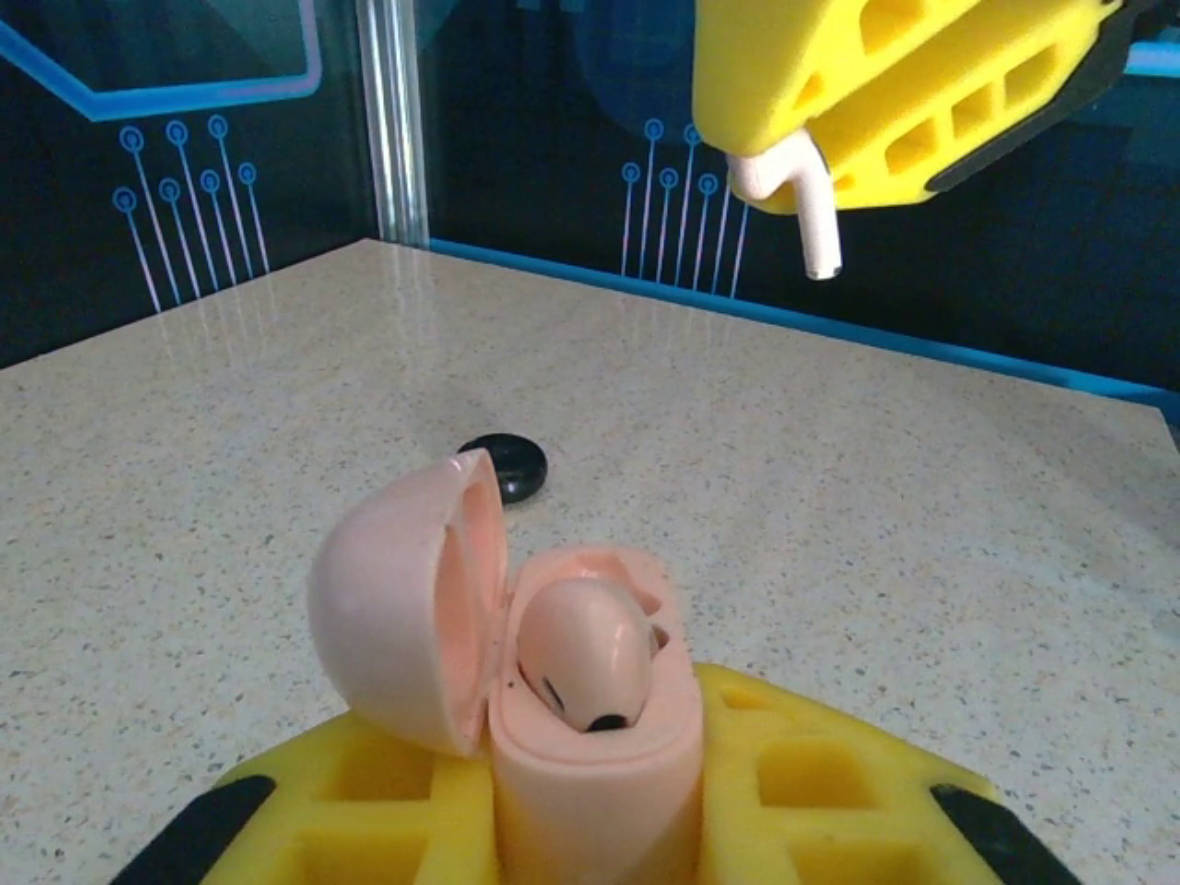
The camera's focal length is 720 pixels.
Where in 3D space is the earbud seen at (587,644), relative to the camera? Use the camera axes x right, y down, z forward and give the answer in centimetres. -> (0.0, 1.8, 6.4)
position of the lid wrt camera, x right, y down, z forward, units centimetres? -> (-1.5, 1.1, 6.1)
